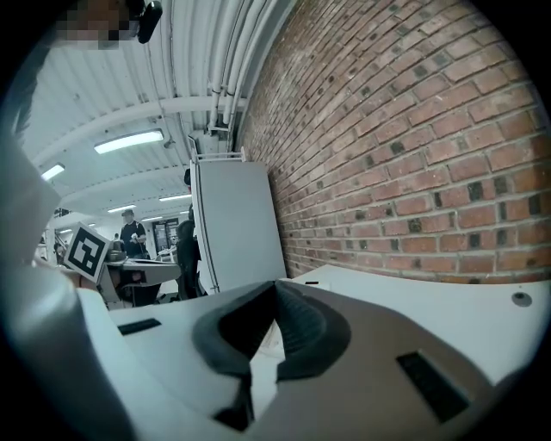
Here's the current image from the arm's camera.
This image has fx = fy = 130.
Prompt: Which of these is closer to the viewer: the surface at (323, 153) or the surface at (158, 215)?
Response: surface at (323, 153)

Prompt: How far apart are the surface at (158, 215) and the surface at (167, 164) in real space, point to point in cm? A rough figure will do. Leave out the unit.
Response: 165

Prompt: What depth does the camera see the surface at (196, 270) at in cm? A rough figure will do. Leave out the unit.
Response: 104

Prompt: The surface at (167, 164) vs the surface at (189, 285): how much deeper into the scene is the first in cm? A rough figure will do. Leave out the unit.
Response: 153

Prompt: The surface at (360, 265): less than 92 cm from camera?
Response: yes

